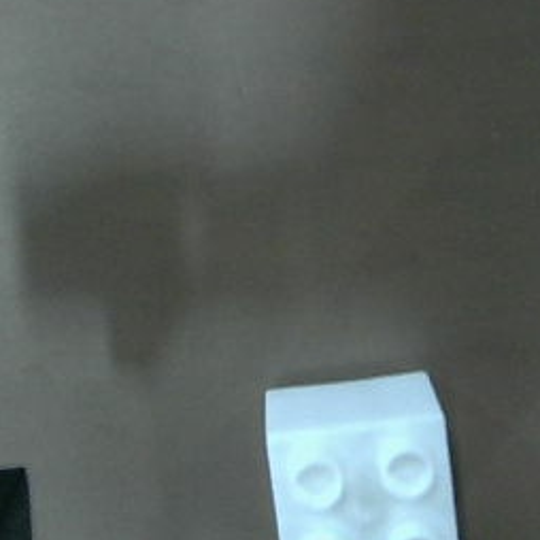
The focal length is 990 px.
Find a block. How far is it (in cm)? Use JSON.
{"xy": [360, 462], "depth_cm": 17.2}
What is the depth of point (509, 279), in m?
0.19
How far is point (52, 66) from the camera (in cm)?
18.2
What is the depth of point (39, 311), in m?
0.19
